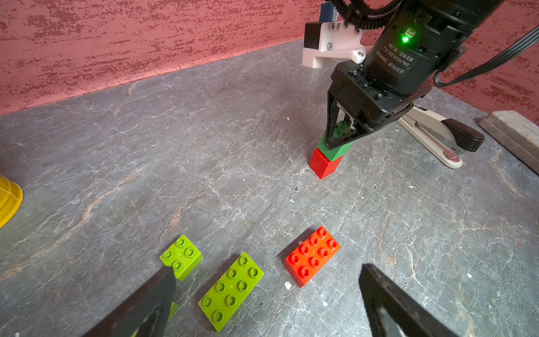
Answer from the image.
<question>Need the left-right offset of the lime square brick at (180, 256) wrt the fingertips. Use cm. No need to be exact. Reply in plain English.</question>
<answer>My estimate is 10 cm left.</answer>
<question>What's the sideways correction so the jaws line up with the lime oblong brick at (230, 291), in cm? No need to be exact. Reply in plain English.</question>
<answer>Roughly 4 cm left for the lime oblong brick at (230, 291).</answer>
<question>how much left or right till im lined up with the red oblong brick at (312, 256)
Use cm. No need to be exact. Reply in plain English.</question>
<answer>About 5 cm right.</answer>
<question>how far ahead along the gripper direction is the red oblong brick at (312, 256)
Use cm. No need to be exact. Reply in plain English.</question>
<answer>Close to 9 cm.</answer>
<question>distance camera the lime oblong brick at (230, 291)
Use cm. No need to be exact. Reply in plain English.</question>
<answer>About 19 cm from the camera.</answer>
<question>quick one: wrist camera frame, up or down for the fingers to point at the lime oblong brick at (230, 291)
Reply in plain English.</question>
<answer>Needs to go down.</answer>
